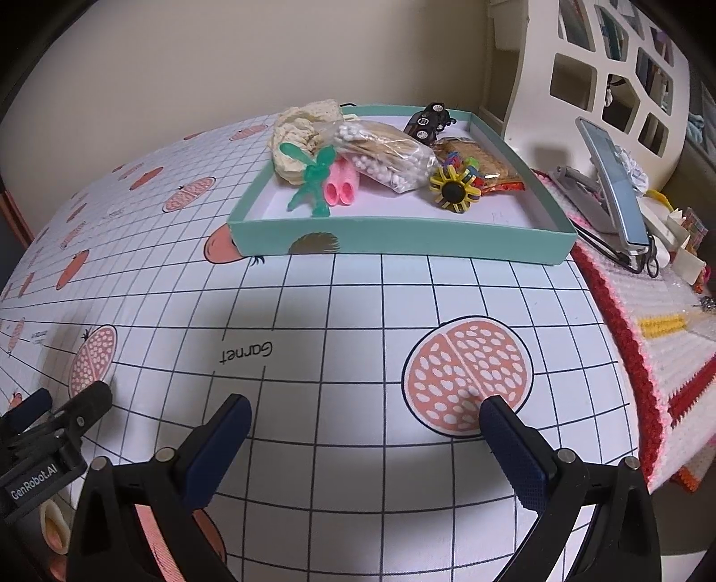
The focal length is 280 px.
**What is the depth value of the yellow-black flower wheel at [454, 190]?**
Estimated at 17.2 centimeters.

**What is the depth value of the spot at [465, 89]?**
Estimated at 41.6 centimeters.

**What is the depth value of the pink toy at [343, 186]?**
Estimated at 18.6 centimeters.

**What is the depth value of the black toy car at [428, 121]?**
Estimated at 21.2 centimeters.

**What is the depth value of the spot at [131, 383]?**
Estimated at 12.2 centimeters.

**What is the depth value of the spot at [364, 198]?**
Estimated at 20.4 centimeters.

